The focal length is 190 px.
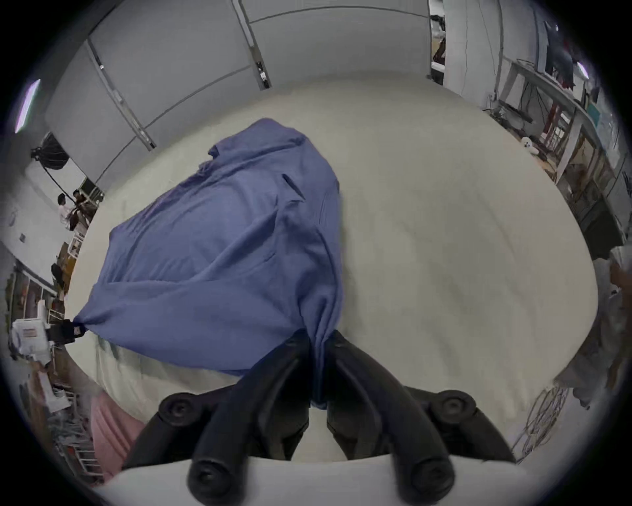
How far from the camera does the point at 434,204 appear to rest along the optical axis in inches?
8.10

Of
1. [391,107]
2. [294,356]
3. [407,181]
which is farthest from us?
[391,107]

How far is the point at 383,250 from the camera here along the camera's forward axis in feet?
0.639

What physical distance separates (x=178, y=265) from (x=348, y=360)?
0.752 ft

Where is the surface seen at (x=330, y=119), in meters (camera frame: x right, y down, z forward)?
(0.033, -0.291, 0.339)

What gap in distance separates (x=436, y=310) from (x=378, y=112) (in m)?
0.417

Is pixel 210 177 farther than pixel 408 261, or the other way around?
pixel 210 177

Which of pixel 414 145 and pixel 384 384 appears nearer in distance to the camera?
pixel 384 384

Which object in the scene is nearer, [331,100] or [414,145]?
[414,145]

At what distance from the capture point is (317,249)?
0.533 ft

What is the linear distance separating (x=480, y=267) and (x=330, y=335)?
195mm

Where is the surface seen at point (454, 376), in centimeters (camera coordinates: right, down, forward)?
(13.6, 12.0, 12.3)

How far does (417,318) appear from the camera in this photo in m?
0.159

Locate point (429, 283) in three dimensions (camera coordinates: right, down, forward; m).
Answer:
(0.117, 0.031, 0.170)

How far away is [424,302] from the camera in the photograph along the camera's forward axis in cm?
16.3

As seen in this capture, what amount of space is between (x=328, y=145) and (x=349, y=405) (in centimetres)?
34.2

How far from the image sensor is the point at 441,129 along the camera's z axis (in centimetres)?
27.8

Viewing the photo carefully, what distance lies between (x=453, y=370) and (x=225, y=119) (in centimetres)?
84.6

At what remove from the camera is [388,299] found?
0.173 meters

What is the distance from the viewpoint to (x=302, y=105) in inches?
16.02

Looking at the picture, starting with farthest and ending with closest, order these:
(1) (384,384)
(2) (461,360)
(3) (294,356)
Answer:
(2) (461,360) → (3) (294,356) → (1) (384,384)

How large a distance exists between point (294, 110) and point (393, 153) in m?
0.317

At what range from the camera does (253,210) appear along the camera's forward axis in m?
0.207
